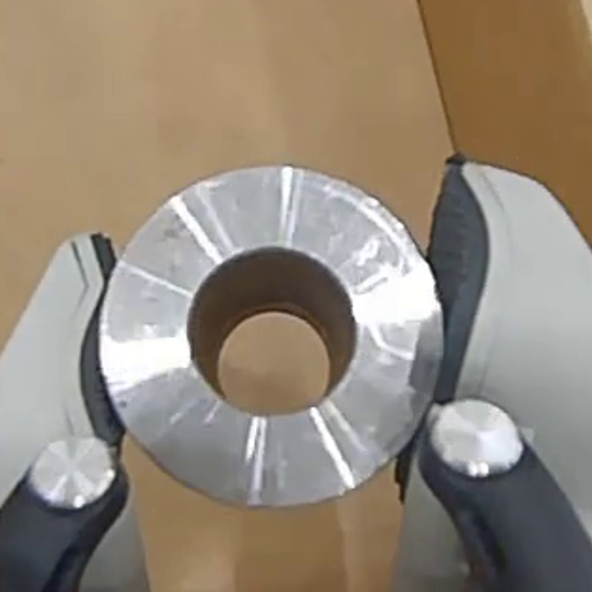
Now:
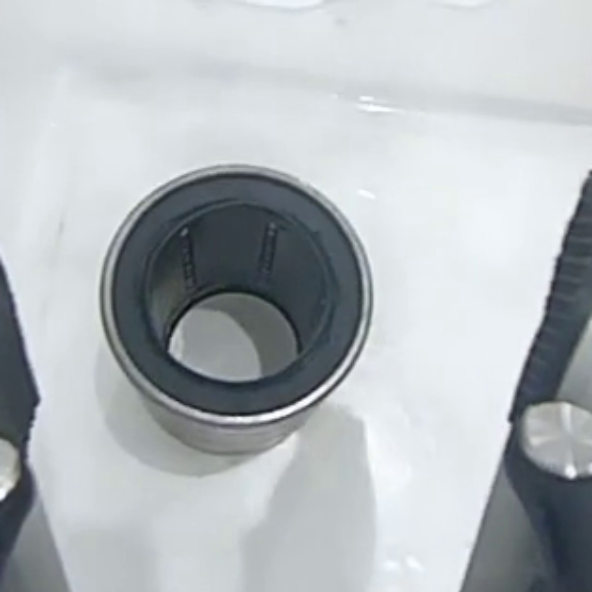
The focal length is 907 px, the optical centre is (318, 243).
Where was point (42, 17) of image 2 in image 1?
out of view
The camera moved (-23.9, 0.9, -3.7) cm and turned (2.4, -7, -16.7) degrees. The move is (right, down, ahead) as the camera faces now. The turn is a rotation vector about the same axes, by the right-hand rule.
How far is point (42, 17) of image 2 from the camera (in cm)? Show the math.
Same point in image 1: out of view, so can't triangulate
Estimated depth: about 24.7 cm
